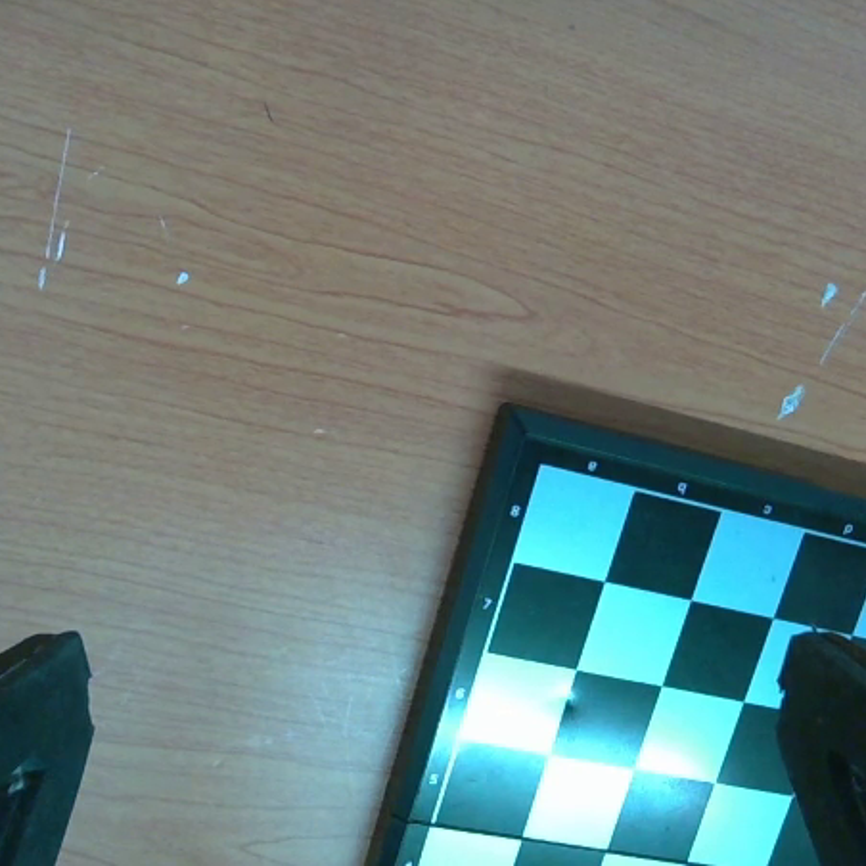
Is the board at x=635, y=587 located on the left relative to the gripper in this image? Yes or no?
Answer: no
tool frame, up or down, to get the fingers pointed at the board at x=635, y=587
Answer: down
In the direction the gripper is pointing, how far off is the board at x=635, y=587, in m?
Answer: 0.13 m
